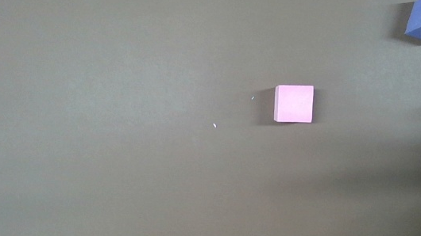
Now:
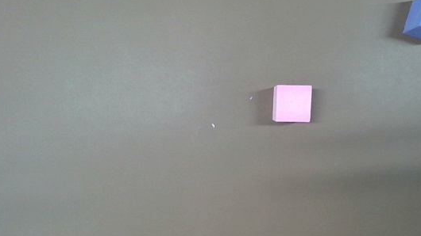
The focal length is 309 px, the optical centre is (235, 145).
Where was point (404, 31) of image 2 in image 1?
[406, 32]
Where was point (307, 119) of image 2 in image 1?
[309, 120]
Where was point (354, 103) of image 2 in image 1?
[356, 103]
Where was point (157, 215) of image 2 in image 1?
[158, 215]
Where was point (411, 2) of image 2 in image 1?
[413, 3]
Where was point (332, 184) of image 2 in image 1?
[333, 185]
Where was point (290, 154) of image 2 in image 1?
[291, 155]
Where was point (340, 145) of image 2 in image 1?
[341, 145]
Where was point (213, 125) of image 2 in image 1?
[214, 125]
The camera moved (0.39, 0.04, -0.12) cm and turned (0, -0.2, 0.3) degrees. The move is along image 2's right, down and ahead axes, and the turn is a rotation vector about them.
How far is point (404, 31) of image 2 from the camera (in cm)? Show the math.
In image 1: (406, 32)
Lens distortion: small
Corrected for the turn = (406, 32) rotated by (0, 0.2, -0.3) degrees = (407, 31)
Disparity in x = 407 − 404 = 3 px, too small to triangulate
Depth ≈ 56.0 cm
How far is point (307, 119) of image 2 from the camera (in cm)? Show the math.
In image 1: (309, 120)
Lens distortion: small
Corrected for the turn = (309, 120) rotated by (0, 0.2, -0.3) degrees = (310, 120)
Disparity in x = 310 − 307 = 3 px, too small to triangulate
Depth ≈ 53.1 cm
